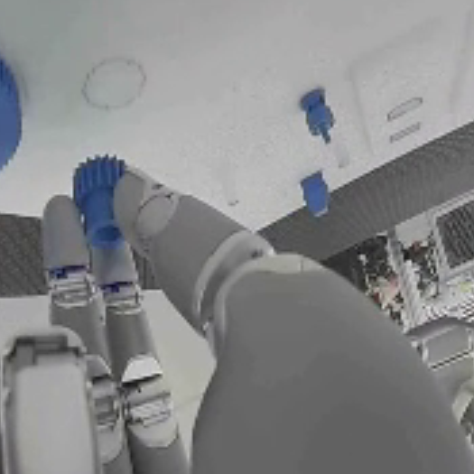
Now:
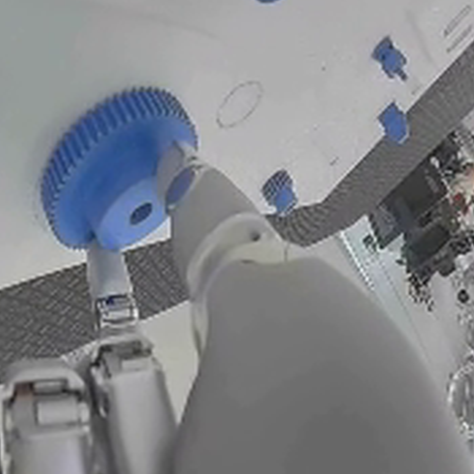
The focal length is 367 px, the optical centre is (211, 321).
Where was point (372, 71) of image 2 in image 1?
[295, 120]
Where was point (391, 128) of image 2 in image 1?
[312, 198]
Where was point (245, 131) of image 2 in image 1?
[121, 123]
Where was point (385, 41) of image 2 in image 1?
[317, 93]
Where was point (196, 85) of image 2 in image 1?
[49, 35]
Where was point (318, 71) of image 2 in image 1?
[224, 89]
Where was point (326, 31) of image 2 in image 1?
[238, 39]
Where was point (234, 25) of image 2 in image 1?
out of view
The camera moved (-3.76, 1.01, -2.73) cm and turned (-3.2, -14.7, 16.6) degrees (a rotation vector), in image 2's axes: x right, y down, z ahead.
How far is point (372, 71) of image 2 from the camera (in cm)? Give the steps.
Match in image 1: (295, 120)
Lens distortion: too large to triangulate
Estimated depth ≈ 20.2 cm
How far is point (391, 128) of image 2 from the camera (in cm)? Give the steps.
Match in image 1: (312, 198)
Lens distortion: too large to triangulate
Estimated depth ≈ 27.4 cm
